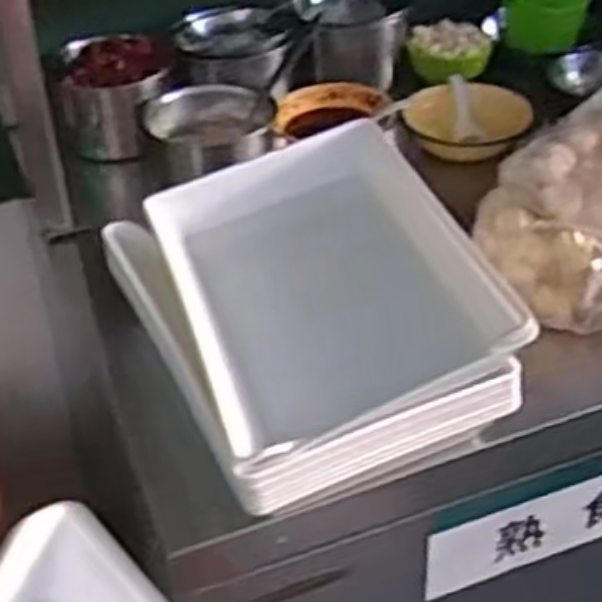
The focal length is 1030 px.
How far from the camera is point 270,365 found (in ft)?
3.561

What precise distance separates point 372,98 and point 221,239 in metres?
0.352

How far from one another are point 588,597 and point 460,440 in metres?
0.717

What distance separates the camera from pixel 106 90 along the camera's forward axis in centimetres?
127.2

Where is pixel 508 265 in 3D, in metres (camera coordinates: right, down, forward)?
(0.198, -0.034, 0.988)

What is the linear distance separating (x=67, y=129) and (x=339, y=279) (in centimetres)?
46.1

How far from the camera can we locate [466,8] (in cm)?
157.1

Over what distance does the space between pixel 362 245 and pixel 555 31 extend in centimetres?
59.2

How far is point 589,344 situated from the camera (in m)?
1.010

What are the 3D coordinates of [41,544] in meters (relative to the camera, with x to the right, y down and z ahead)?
(-0.150, 0.140, 0.594)

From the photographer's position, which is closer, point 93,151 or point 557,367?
point 557,367

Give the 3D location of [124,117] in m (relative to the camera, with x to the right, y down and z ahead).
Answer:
(-0.223, -0.231, 1.284)

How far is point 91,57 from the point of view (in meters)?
1.297

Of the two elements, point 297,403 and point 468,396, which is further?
point 297,403

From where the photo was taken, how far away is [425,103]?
1250mm

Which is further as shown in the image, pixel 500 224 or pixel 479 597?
pixel 479 597

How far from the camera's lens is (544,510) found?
0.988 meters

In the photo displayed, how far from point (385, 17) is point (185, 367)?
72.6cm

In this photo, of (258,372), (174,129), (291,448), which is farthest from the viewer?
(174,129)

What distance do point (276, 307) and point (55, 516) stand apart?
50.1 centimetres

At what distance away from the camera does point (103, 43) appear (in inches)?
51.58

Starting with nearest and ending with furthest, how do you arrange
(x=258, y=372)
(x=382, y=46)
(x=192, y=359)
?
1. (x=192, y=359)
2. (x=258, y=372)
3. (x=382, y=46)

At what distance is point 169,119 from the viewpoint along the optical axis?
122.7cm
